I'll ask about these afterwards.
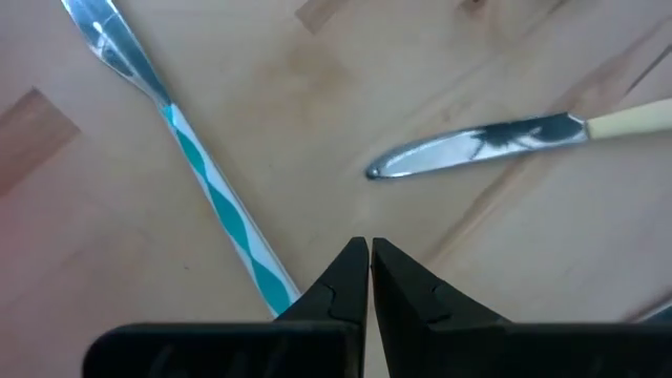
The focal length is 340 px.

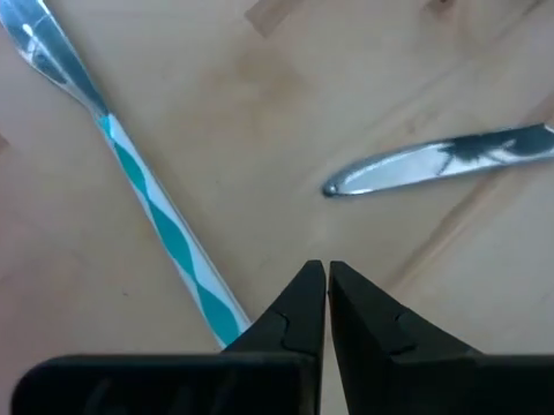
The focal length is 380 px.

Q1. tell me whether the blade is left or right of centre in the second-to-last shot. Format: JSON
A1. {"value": "right"}

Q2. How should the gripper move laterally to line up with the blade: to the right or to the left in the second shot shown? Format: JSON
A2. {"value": "right"}

